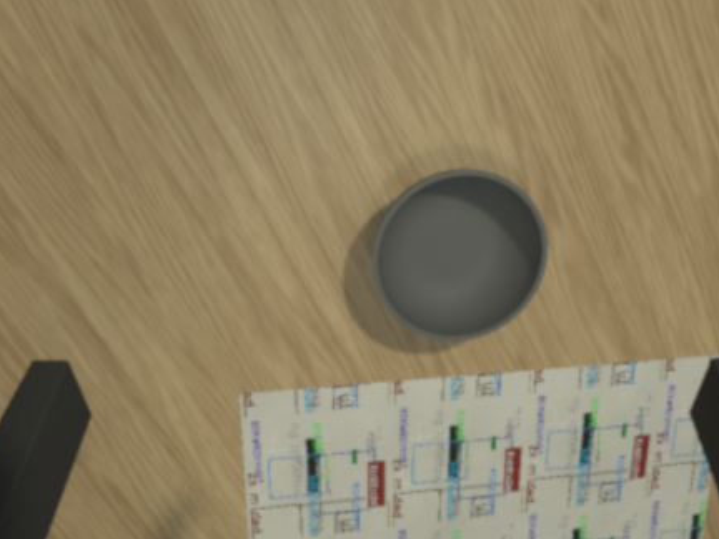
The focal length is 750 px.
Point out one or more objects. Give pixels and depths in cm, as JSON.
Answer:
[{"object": "bowl", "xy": [460, 255], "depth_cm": 40.6}]

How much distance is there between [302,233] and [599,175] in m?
0.17

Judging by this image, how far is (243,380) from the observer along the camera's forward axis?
41.9 centimetres

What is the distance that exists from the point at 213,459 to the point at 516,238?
8.24 inches

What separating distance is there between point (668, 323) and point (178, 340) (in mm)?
282

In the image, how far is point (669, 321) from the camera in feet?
1.45

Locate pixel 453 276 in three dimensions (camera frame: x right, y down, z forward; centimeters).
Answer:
(5.1, 0.4, 41.0)

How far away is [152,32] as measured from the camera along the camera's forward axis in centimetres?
35.3

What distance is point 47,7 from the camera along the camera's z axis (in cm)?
34.4

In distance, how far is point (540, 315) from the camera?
43.0 cm

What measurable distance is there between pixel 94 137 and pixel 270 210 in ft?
0.30

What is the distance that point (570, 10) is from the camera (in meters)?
0.37

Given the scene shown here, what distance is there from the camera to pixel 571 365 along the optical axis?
1.456 ft

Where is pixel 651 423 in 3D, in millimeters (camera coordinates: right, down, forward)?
(182, 96, 465)

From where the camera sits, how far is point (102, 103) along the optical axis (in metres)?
0.36
